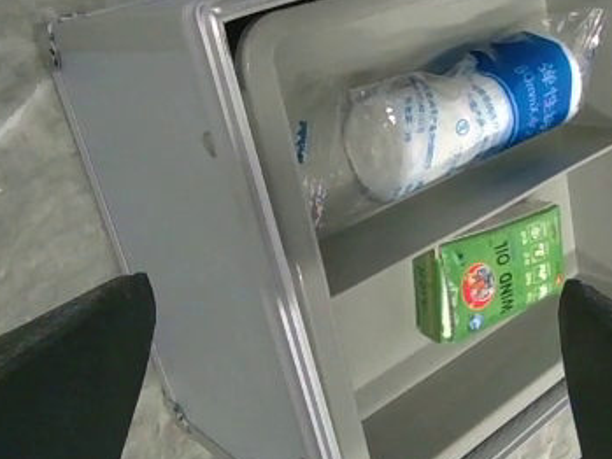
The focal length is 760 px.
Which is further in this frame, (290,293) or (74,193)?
(74,193)

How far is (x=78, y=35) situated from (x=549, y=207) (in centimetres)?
16.4

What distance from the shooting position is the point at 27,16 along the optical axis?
0.249m

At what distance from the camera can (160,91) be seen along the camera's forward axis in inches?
7.46

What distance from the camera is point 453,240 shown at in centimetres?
24.0

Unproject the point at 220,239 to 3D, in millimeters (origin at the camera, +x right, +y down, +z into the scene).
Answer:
(-21, 2, 196)

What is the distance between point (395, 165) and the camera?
21.1 centimetres

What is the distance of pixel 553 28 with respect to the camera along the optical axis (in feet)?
0.815

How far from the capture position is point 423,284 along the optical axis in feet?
0.818

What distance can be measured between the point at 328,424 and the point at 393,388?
6.4cm

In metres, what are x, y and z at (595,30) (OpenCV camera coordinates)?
(0.100, -0.069, 0.251)

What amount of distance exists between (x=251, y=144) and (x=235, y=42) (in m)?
0.023

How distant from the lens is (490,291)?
24.7 cm

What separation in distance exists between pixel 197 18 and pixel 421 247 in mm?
100

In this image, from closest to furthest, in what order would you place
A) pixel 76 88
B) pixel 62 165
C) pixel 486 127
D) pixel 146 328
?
pixel 146 328 < pixel 486 127 < pixel 76 88 < pixel 62 165

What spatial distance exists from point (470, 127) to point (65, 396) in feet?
0.467

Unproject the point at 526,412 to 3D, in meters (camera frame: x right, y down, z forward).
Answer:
(0.075, 0.061, 0.249)

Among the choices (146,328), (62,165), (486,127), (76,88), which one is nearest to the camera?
(146,328)

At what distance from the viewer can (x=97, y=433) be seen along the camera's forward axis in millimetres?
127

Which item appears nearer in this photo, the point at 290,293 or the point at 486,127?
the point at 290,293

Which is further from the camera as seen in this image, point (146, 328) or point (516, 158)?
point (516, 158)

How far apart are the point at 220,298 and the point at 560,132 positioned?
0.461ft

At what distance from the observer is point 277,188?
0.179 meters
